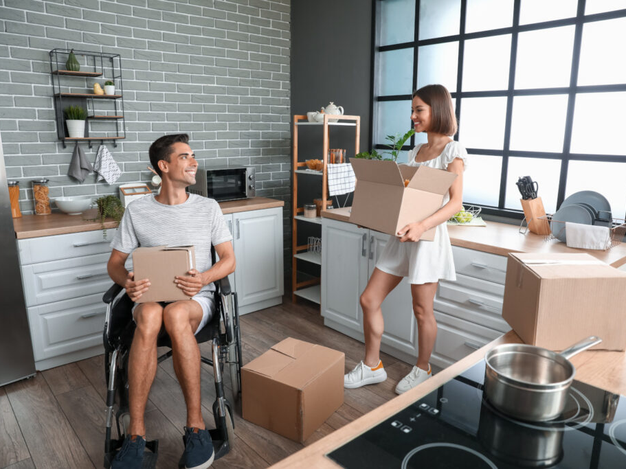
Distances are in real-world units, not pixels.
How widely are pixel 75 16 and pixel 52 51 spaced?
0.29 m

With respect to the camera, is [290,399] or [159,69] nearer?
[290,399]

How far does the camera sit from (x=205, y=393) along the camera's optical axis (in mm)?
2625

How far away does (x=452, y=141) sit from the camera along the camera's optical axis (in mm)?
2237

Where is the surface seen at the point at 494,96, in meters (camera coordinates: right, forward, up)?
(1.20, 3.13, 0.91)

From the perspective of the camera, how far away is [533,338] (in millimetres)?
1081

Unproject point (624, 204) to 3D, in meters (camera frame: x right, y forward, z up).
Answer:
(1.74, 2.63, 0.17)

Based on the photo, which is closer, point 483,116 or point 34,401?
point 34,401

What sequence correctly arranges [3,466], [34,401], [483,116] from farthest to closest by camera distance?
[483,116] > [34,401] > [3,466]

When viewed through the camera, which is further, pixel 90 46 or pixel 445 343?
pixel 90 46

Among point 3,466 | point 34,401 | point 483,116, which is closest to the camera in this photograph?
point 3,466

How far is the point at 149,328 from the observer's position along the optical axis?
203 centimetres

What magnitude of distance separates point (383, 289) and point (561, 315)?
1.41 meters

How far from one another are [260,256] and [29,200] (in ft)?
5.19

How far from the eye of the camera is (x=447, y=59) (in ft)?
11.1

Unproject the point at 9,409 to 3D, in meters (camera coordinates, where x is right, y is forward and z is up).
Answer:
(-1.55, 2.50, -0.90)

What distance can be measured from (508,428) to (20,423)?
2.43 m

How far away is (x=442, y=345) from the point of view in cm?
274

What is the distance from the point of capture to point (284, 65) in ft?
14.2

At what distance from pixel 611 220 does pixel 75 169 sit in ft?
10.6

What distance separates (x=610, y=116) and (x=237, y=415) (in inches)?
101

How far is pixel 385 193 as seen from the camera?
2.06m

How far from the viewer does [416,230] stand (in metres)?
2.07
